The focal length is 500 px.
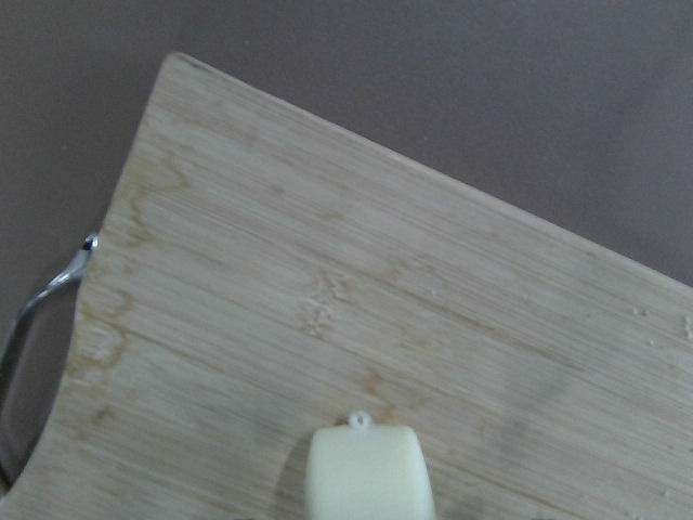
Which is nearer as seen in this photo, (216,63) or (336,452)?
(336,452)

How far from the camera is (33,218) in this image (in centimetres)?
18.0

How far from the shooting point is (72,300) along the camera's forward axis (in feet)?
0.572

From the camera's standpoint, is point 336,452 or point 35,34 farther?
point 35,34

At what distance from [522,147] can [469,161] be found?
2.0cm

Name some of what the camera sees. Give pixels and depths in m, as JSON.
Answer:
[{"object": "bun", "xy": [368, 471], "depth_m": 0.147}]

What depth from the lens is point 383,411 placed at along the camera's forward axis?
0.559ft

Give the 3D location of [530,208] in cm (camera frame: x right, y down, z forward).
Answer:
(6.7, -1.8, 18.2)

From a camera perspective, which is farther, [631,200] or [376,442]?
[631,200]

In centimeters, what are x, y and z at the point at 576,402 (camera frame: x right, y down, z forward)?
(8.1, 5.1, 17.7)

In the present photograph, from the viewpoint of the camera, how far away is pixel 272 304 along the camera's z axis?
0.169 meters

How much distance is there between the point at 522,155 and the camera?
0.592 feet

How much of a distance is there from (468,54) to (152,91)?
11.1 centimetres

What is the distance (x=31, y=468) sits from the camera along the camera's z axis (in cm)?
17.0

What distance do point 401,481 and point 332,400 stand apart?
0.036 m

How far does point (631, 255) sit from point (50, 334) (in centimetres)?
21.3

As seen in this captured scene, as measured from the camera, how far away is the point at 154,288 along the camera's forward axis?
16.8cm

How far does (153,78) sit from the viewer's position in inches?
6.86
